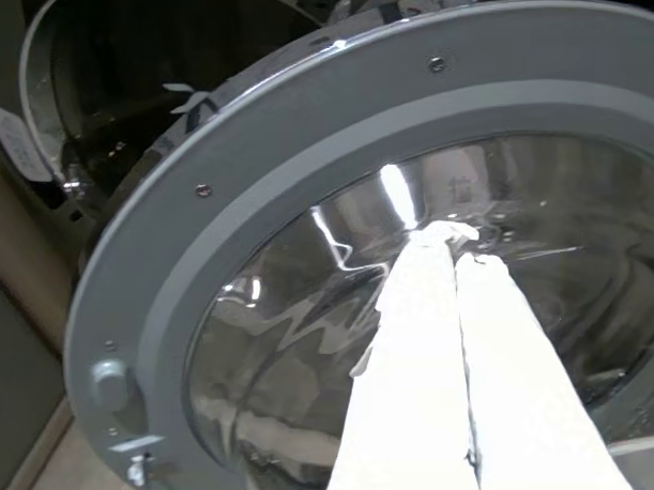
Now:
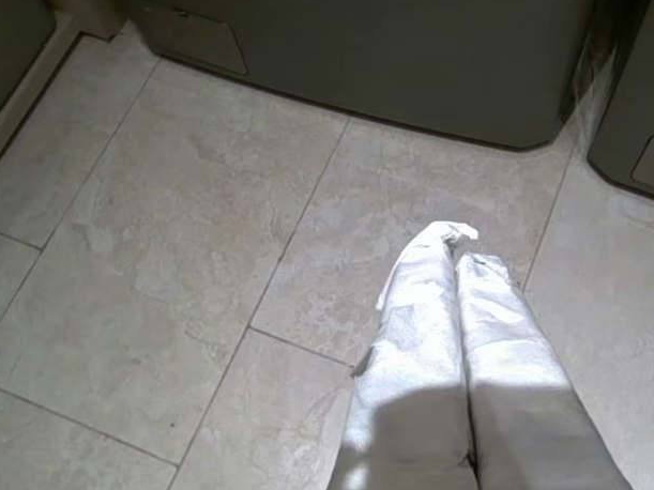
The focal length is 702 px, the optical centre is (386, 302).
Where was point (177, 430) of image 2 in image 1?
out of view
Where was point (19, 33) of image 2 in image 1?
[38, 400]
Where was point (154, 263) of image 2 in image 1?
out of view
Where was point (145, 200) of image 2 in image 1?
out of view
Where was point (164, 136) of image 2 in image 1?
hidden
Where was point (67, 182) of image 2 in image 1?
out of view
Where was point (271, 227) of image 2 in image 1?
out of view
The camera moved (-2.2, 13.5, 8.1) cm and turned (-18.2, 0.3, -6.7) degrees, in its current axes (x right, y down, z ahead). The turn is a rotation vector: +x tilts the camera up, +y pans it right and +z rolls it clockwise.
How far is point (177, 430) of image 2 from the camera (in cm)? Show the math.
In image 1: out of view, so can't triangulate
Estimated depth ≈ 94.7 cm
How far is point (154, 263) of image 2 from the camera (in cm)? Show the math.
In image 1: out of view, so can't triangulate
Estimated depth ≈ 103.7 cm
